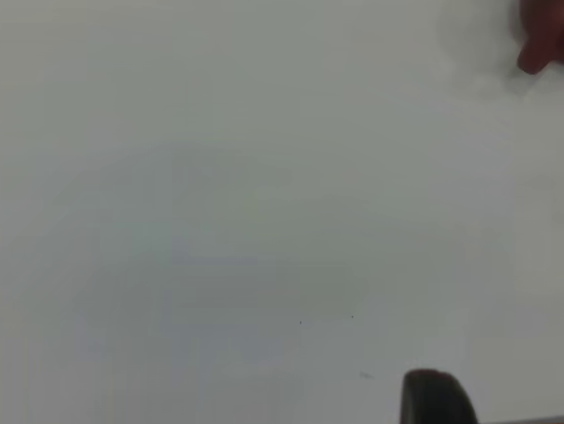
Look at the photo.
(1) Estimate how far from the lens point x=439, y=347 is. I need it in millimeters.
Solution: 488
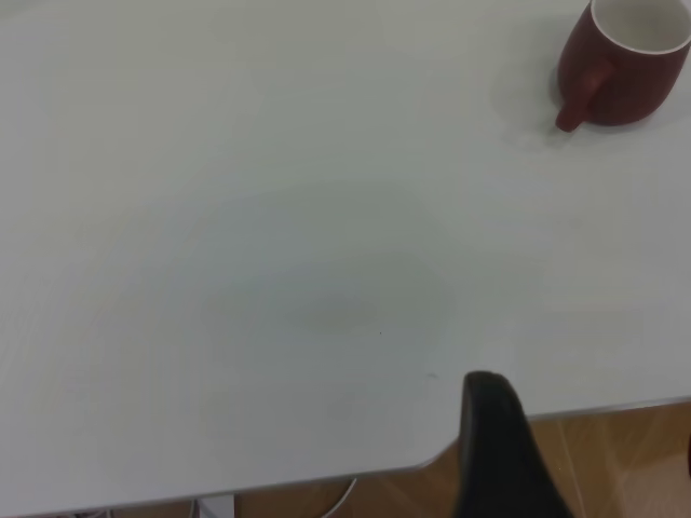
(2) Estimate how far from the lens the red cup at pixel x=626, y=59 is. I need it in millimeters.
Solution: 504
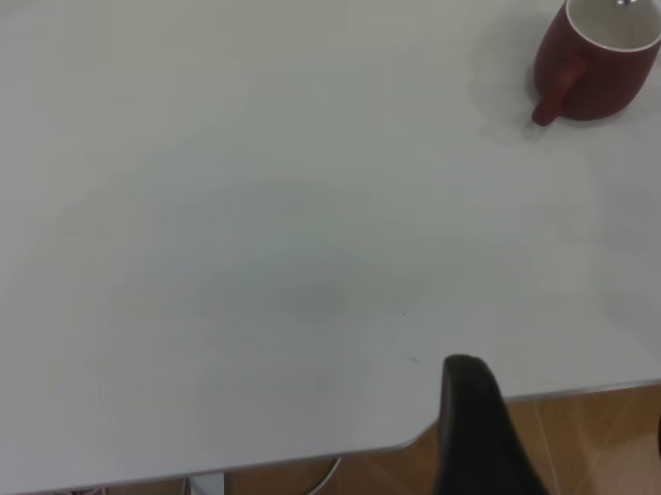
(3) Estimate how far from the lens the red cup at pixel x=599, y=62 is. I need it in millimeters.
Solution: 507
